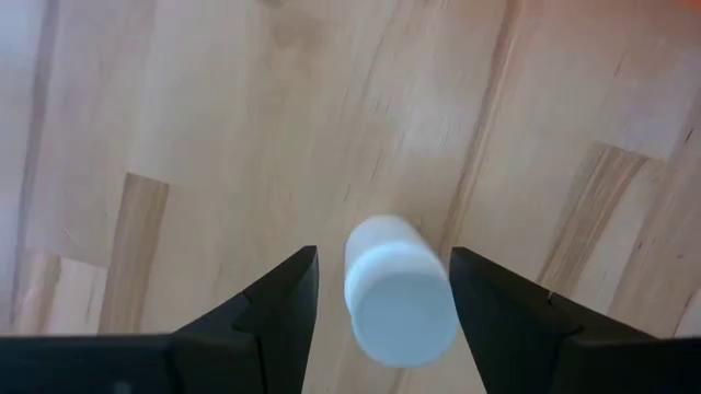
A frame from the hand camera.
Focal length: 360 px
Seen from my wrist camera, is the sixth bottle seen at [400, 290] above or below my line, and how far? Tell me briefly.
Answer:
Go 1.0 cm down.
Tell me the sideways distance I'd have to cover to line up with the sixth bottle seen at [400, 290]. Tell me briefly.
Answer:
About 0.5 cm right.
